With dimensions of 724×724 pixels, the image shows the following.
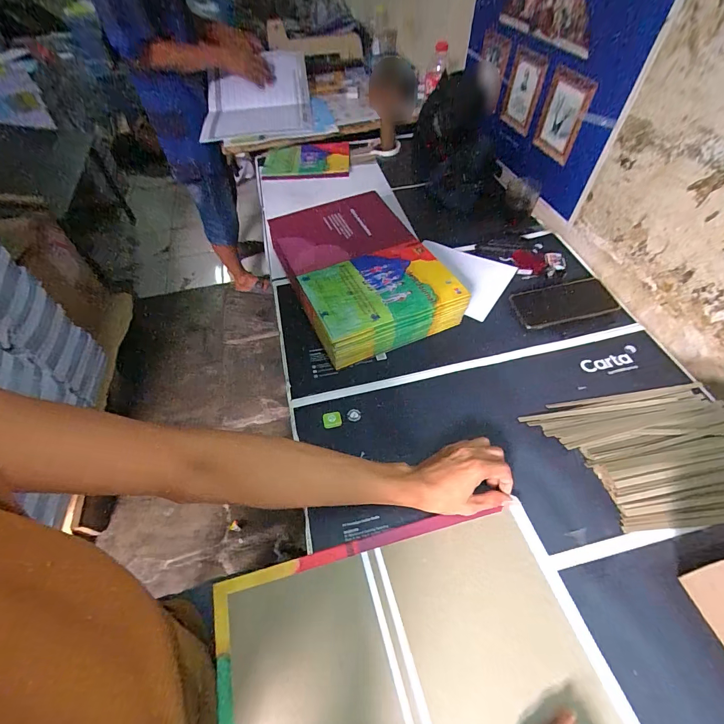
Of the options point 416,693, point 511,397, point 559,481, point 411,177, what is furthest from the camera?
point 411,177

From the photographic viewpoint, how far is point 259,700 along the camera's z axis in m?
0.352

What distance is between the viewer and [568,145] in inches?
33.58

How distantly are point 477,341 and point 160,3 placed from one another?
56.95 inches

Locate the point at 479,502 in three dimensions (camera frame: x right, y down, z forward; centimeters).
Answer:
(14.4, 17.1, 43.9)

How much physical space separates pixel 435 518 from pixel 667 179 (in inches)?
28.37

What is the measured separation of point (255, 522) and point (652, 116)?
1451 millimetres

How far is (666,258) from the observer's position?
26.01 inches

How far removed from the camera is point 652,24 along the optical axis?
0.645m

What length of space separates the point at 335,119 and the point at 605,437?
3.991 ft

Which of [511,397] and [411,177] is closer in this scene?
[511,397]

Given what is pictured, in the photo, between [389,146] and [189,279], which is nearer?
[389,146]

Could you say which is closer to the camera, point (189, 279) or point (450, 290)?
point (450, 290)

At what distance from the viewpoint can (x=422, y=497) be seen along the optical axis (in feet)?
1.388

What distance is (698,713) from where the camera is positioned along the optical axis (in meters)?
0.347

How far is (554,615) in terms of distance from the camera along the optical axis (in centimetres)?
38.9

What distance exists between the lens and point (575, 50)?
82.2 cm

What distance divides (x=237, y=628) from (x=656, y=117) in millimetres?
1013

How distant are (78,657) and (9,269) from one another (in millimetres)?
1355

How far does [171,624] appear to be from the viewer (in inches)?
15.20

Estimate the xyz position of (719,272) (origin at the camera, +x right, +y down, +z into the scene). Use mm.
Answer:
(583, -147, 587)

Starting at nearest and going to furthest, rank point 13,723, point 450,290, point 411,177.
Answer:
point 13,723 < point 450,290 < point 411,177

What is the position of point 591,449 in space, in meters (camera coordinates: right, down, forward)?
(0.314, 0.120, 0.493)
